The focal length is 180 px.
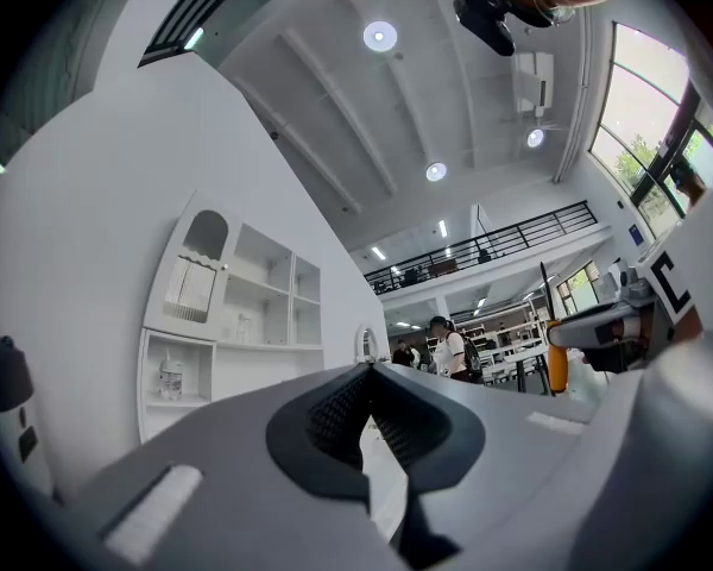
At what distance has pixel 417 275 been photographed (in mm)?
4830

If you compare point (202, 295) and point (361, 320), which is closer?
point (202, 295)

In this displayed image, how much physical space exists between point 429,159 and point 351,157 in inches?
87.06

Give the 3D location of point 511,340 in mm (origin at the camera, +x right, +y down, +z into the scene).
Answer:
(4483, 1658, 4090)

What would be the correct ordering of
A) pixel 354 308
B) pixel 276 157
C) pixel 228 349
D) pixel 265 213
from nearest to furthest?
pixel 228 349 → pixel 265 213 → pixel 276 157 → pixel 354 308

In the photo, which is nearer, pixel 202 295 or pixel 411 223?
pixel 202 295

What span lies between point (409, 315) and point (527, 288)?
4570mm

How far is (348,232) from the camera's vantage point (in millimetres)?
6051

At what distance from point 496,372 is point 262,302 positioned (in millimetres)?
5103

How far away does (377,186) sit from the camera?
200.08 inches

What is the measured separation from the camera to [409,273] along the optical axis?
500.2cm

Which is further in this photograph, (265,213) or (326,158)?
(326,158)

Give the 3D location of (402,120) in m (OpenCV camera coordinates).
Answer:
(1.082, -4.053, 3.359)

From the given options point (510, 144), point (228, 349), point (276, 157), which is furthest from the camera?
point (510, 144)

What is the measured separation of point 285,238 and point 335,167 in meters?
4.14

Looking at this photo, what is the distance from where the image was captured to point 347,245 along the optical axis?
598.0 centimetres

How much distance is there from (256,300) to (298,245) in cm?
67.7

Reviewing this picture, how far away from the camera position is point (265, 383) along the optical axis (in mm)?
966

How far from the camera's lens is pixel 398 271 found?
203.92 inches

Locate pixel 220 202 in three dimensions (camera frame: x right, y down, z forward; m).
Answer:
(-0.860, -0.510, 0.918)

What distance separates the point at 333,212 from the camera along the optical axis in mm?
5199

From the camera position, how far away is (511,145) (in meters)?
3.32

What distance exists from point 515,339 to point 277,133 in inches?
326.64
